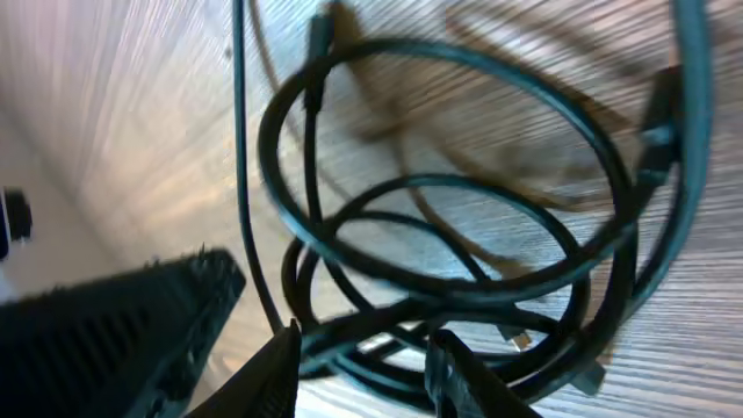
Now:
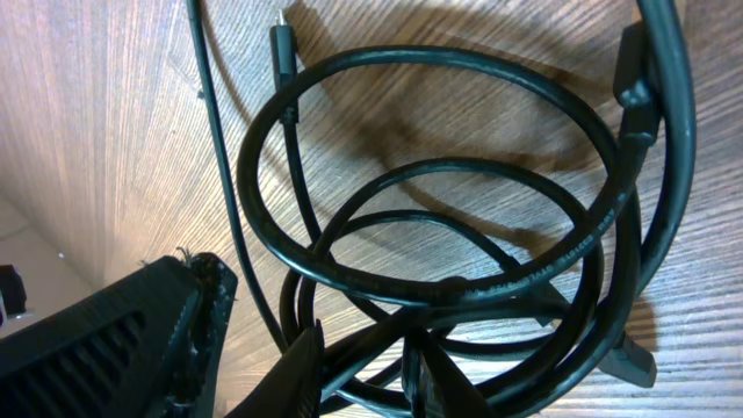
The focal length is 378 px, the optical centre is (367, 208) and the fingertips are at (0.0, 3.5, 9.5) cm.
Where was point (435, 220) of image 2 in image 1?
[429, 230]
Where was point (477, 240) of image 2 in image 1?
[463, 257]
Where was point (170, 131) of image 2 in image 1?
[187, 75]
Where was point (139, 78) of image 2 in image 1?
[167, 14]
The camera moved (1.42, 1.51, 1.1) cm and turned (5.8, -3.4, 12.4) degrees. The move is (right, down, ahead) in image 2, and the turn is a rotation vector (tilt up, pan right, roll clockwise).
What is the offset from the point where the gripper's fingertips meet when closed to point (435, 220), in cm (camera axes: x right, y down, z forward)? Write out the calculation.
Same point in image 1: (429, 230)
Lens distortion: small
Without the rotation = (429, 230) rotated by (-5.8, 3.4, -12.4) degrees = (460, 252)
Shift in y = 252 - 220 = 32 px
Pixels from centre = 252 - 208 = 44 px
Depth = (focal length * move down - pixels from centre * move ahead) / shift = (378 * 1.51 - 44 * 1.1) / 32 = (570.78 - 48.4) / 32 = 522.38 / 32 = 16.3 cm
Right of the camera = (x - centre x) * depth / focal length = (435 - 367) * 16.3 / 378 = 2.9 cm
Down from the camera = (y - centre y) * depth / focal length = (220 - 208) * 16.3 / 378 = 0.5 cm
Offset = (right, down, depth) - fingertips = (2.9, 0.5, 16.3) - (0.0, 3.5, 9.5) = (2.9, -3.0, 6.8) cm
Between the fingers? no
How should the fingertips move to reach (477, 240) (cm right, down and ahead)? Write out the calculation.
Same point in image 1: (463, 257)
Lens distortion: small
Without the rotation = (463, 257) rotated by (-5.8, 3.4, -12.4) degrees = (502, 272)
Shift in y = 272 - 240 = 32 px
Pixels from centre = 272 - 208 = 64 px
Depth = (focal length * move down - pixels from centre * move ahead) / shift = (378 * 1.51 - 64 * 1.1) / 32 = (570.78 - 70.4) / 32 = 500.38 / 32 = 15.6 cm
Right of the camera = (x - centre x) * depth / focal length = (477 - 367) * 15.6 / 378 = 4.5 cm
Down from the camera = (y - centre y) * depth / focal length = (240 - 208) * 15.6 / 378 = 1.3 cm
Offset = (right, down, depth) - fingertips = (4.5, 1.3, 15.6) - (0.0, 3.5, 9.5) = (4.5, -2.2, 6.1) cm
Between the fingers? no
